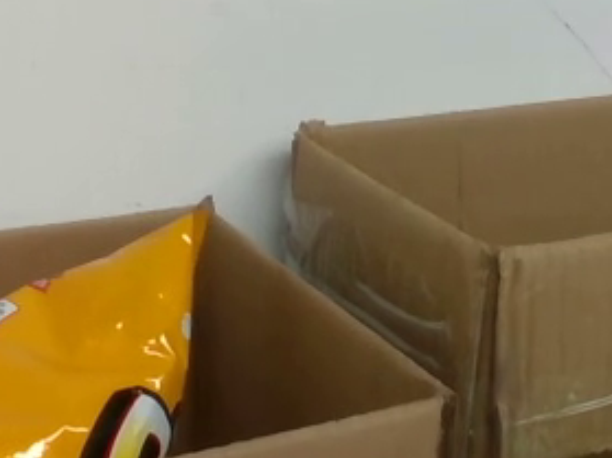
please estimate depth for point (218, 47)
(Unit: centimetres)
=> 58.6 cm.
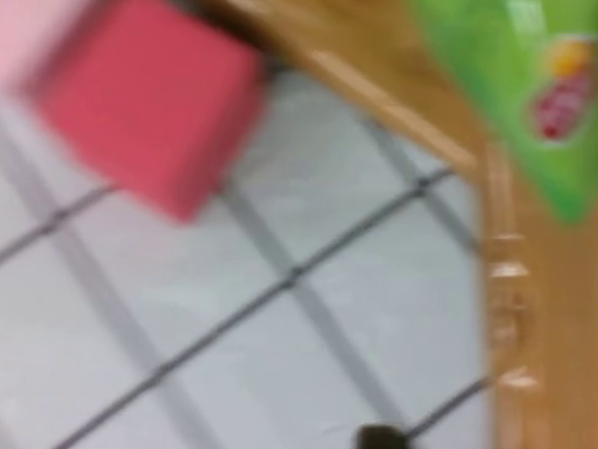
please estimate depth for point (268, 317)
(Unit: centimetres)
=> 25.3 cm.
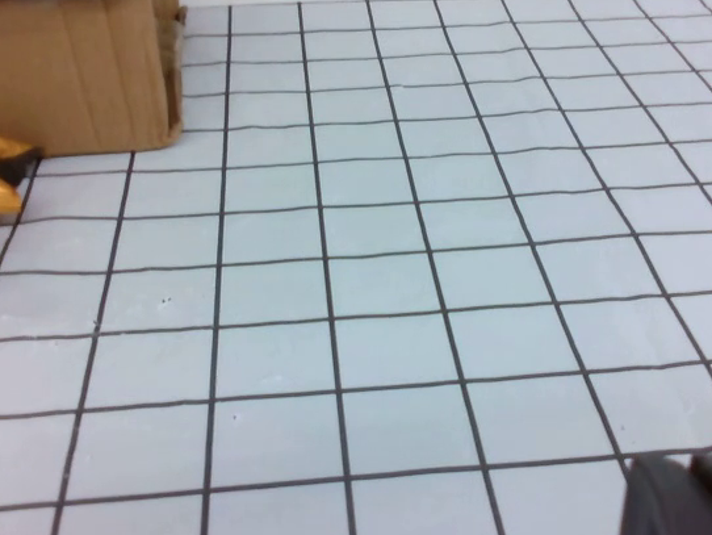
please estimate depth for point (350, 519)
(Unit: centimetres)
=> 27.1 cm.
